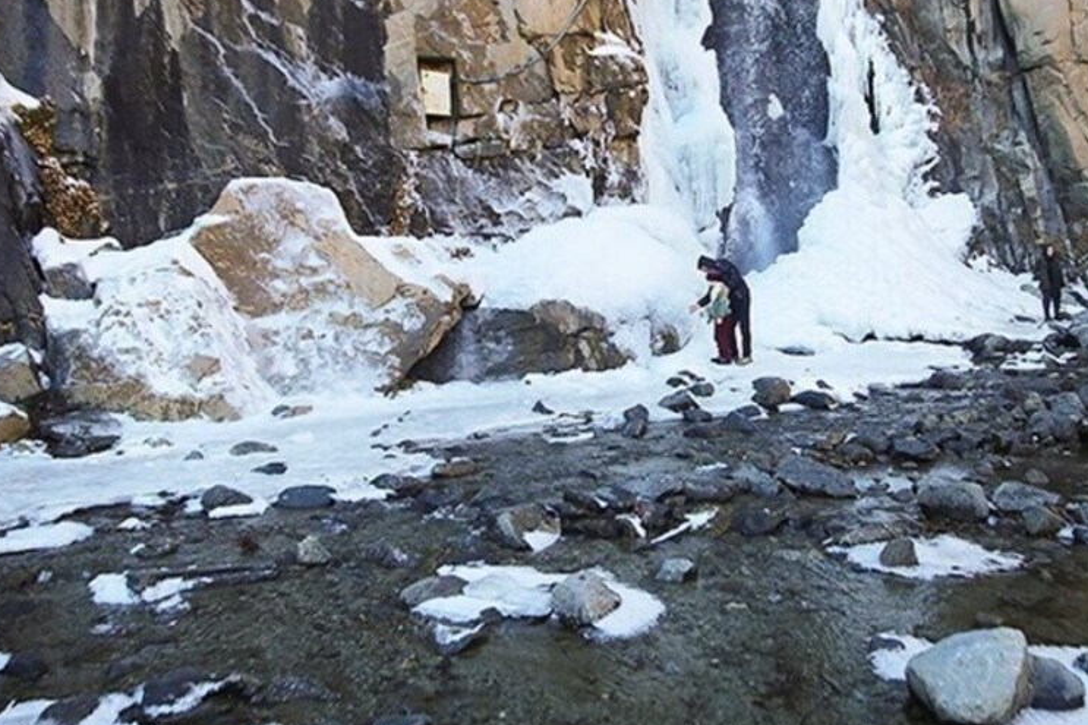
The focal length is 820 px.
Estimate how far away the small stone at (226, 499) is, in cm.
568.4
